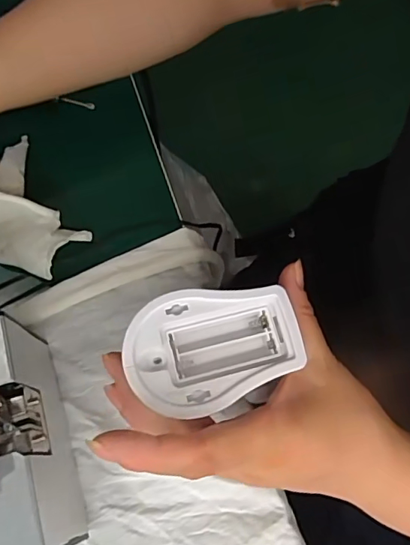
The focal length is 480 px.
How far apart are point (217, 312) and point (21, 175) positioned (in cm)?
22.0

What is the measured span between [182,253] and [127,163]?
0.094m

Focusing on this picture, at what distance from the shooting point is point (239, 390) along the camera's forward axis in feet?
0.774

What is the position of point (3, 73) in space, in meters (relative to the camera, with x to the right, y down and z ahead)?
(-0.134, -0.133, 0.318)

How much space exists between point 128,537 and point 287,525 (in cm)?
9.7

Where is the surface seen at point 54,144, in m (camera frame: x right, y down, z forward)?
(-0.125, -0.107, 0.398)

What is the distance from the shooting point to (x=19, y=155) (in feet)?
1.272

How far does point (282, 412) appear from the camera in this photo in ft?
0.765

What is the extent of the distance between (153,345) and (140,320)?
14 millimetres

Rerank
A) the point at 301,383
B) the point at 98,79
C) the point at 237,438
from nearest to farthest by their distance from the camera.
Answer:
the point at 237,438, the point at 301,383, the point at 98,79

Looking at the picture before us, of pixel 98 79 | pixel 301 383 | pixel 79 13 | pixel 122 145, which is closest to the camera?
pixel 301 383

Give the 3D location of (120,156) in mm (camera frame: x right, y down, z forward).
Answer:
(-69, -96, 393)

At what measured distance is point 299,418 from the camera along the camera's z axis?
0.235 metres

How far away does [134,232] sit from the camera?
1.203 feet

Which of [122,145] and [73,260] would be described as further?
[122,145]

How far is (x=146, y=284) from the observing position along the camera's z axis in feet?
1.149

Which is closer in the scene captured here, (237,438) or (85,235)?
(237,438)

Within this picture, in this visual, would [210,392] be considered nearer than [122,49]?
Yes

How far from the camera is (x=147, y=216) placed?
372mm

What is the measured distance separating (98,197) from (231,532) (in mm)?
256

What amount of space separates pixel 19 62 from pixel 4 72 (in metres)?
0.012

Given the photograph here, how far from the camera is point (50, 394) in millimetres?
325

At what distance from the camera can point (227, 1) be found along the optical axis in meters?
0.322
